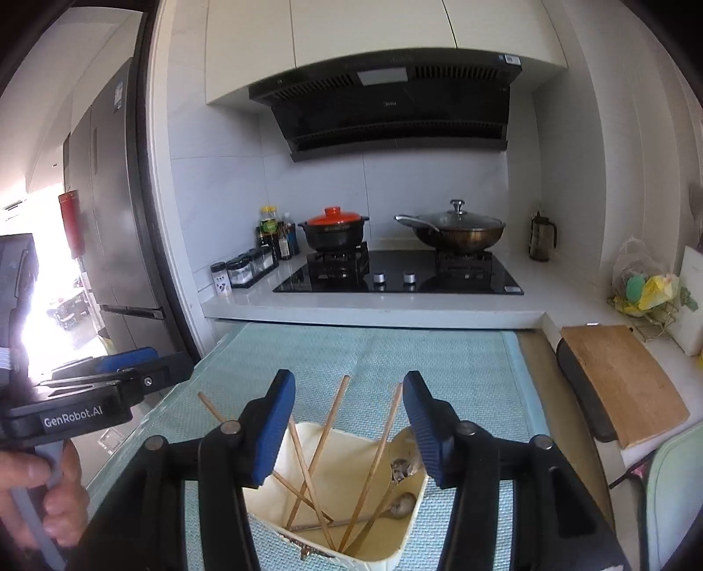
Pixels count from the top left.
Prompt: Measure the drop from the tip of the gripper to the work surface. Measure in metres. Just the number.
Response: 0.276

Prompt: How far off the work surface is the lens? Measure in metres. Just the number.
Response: 0.366

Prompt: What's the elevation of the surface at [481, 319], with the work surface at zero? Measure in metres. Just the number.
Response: 0.033

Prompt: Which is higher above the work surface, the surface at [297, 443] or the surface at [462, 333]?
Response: surface at [297, 443]

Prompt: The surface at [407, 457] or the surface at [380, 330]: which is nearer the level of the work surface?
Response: surface at [380, 330]

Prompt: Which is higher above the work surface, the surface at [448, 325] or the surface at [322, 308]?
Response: surface at [322, 308]

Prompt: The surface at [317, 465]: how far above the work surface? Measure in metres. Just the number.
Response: 0.087

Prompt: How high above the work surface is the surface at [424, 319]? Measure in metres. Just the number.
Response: 0.029

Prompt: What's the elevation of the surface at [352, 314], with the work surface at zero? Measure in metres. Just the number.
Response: 0.038

